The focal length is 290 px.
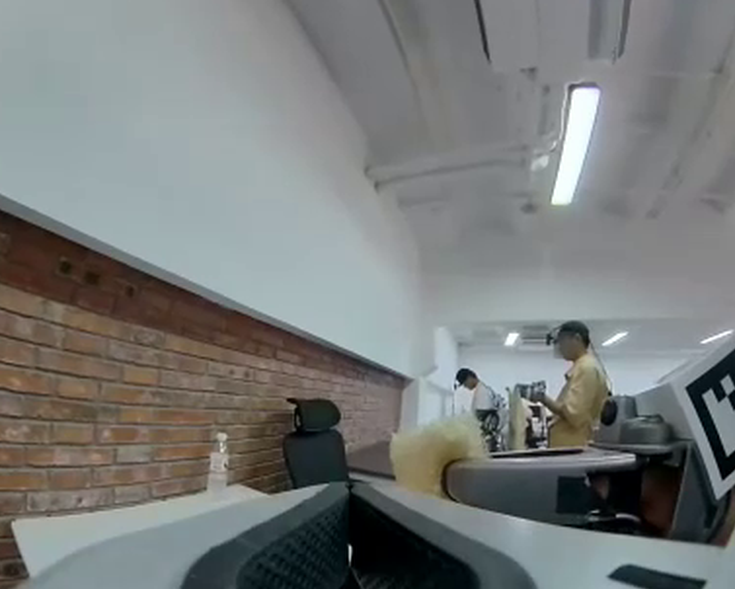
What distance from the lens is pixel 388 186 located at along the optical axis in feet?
7.695

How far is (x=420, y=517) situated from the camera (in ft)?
0.247

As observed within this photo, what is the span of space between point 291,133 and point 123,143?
84.8 centimetres

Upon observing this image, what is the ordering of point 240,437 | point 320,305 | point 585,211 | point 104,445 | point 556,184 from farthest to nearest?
point 585,211
point 556,184
point 320,305
point 240,437
point 104,445

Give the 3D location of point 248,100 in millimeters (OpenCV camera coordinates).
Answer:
(-448, -782, 1034)

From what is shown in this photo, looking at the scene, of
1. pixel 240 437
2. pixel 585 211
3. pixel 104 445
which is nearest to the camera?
pixel 104 445

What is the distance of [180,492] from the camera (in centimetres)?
71.7

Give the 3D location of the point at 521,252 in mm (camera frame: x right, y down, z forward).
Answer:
(1798, -523, 3319)

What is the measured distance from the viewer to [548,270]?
3165 millimetres

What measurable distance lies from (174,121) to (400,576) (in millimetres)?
1062

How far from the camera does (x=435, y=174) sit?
215.5cm

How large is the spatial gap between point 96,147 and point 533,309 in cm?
366.2

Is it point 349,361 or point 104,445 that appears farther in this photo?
point 349,361

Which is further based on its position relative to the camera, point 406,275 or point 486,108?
point 406,275

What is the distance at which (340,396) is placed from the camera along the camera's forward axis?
6.092ft

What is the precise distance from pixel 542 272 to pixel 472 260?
82.1 centimetres

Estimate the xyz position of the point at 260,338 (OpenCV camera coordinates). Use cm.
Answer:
(-46.1, 18.2, 120.8)

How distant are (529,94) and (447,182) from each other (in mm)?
1045

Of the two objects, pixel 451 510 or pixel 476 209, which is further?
pixel 476 209

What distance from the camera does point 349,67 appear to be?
176.5cm

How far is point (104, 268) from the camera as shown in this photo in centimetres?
63.3

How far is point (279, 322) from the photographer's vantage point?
1.160 m

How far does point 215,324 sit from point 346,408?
1.231 meters
